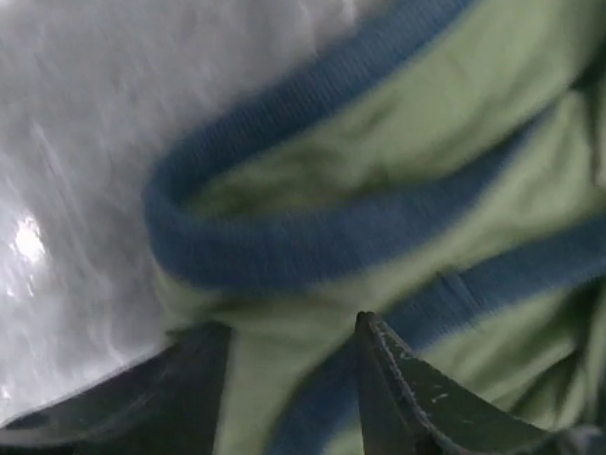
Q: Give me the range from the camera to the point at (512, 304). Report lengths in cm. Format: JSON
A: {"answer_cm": 15.5}
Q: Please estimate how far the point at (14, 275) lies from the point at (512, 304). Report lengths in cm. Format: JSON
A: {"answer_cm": 13.0}
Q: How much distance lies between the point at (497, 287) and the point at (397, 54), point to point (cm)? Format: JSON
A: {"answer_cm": 7.2}
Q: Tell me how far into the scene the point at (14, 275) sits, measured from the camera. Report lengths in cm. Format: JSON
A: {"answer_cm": 12.7}
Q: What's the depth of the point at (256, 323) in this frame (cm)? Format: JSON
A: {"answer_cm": 14.2}
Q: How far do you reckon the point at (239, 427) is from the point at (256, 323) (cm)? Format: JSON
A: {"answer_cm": 3.7}
